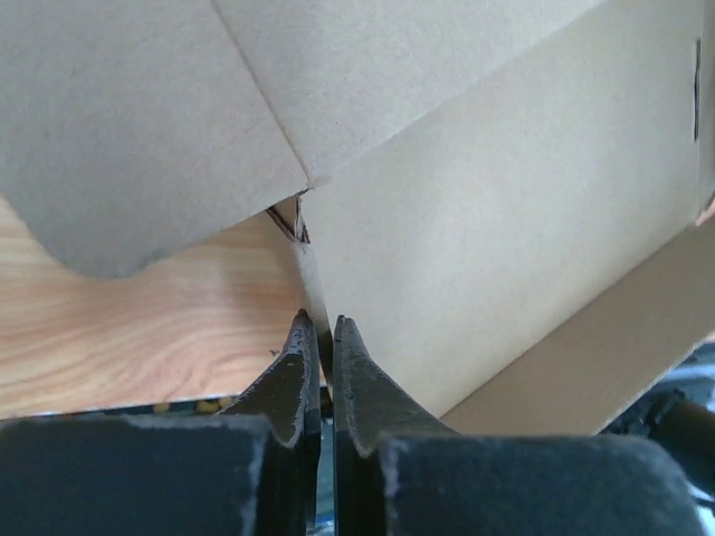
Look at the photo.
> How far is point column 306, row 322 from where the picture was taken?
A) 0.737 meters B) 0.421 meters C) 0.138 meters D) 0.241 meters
C)
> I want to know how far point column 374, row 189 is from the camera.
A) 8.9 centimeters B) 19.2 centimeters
B)
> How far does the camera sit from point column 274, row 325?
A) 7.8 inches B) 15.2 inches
A)
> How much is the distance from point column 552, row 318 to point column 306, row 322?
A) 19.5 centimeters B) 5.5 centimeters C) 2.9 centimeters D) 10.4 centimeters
A)
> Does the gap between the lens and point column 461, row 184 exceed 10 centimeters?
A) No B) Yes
B)
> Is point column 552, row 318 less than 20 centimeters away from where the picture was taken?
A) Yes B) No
B)
